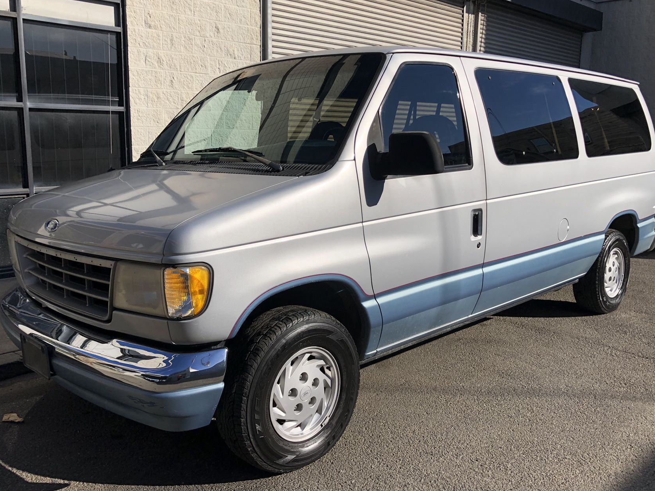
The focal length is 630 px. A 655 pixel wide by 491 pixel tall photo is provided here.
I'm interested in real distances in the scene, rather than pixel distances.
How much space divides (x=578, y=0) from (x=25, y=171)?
1469cm

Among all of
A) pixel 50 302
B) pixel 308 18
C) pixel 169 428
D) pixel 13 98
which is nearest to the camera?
pixel 169 428

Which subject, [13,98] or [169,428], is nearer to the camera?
[169,428]

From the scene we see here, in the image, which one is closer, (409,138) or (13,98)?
(409,138)

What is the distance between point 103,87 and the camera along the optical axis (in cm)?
725

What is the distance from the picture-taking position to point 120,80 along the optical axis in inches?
290

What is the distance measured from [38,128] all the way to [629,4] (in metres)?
15.7

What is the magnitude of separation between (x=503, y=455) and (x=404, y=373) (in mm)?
1174

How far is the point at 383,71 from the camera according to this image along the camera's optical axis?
348cm

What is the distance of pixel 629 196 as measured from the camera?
561 centimetres

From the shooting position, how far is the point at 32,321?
3.20 metres

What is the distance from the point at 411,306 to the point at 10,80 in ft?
17.6

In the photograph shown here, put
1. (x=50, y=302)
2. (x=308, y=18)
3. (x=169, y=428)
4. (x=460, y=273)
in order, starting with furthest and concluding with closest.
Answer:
(x=308, y=18)
(x=460, y=273)
(x=50, y=302)
(x=169, y=428)

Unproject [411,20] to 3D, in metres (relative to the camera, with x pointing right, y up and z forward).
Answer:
(1.50, 4.04, 11.19)

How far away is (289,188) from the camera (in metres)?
3.00

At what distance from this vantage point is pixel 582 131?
5019 millimetres

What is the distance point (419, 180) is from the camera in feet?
11.7

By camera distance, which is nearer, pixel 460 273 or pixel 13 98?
pixel 460 273

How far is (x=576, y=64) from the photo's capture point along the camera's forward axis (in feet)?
55.2

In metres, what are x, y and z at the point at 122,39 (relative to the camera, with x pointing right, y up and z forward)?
(-2.38, 2.39, 7.23)

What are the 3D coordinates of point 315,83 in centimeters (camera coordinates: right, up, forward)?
(-7, 96, 368)

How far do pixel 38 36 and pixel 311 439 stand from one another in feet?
18.7

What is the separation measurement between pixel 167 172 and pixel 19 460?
1.72m
